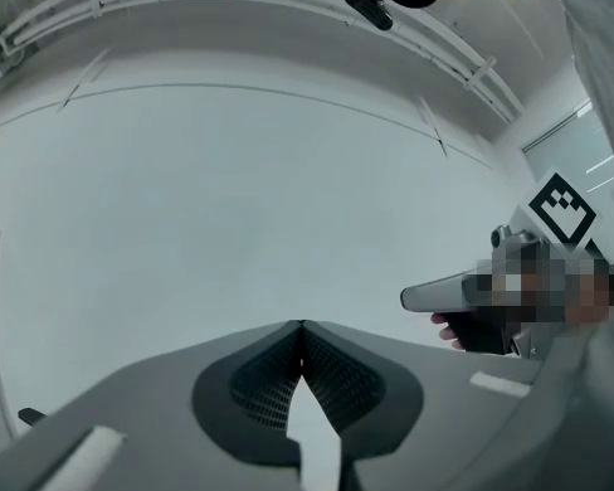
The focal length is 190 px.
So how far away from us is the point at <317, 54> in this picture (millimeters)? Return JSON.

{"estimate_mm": 1056}

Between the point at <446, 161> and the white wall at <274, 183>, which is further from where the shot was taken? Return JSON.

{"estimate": "point at <446, 161>"}

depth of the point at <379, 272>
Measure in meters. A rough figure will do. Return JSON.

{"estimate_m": 0.69}

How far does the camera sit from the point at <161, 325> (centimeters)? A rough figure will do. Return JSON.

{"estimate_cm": 46}

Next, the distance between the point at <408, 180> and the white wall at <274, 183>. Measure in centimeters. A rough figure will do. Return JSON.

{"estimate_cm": 67}

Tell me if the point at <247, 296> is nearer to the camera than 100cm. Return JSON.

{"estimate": true}

